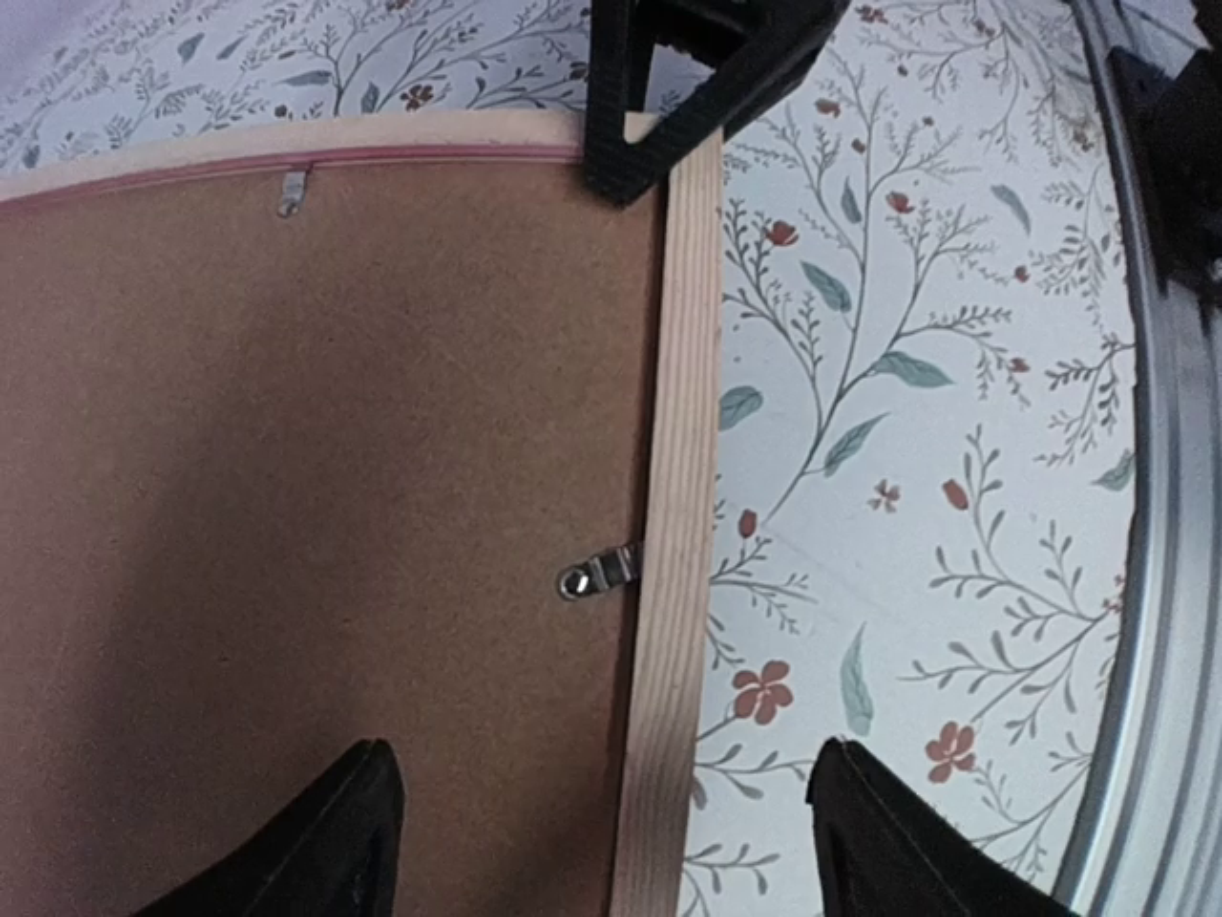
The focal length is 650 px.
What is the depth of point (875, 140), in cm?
23.7
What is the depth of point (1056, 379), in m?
0.199
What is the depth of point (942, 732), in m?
0.161
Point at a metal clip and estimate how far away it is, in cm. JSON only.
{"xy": [613, 568], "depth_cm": 14.8}
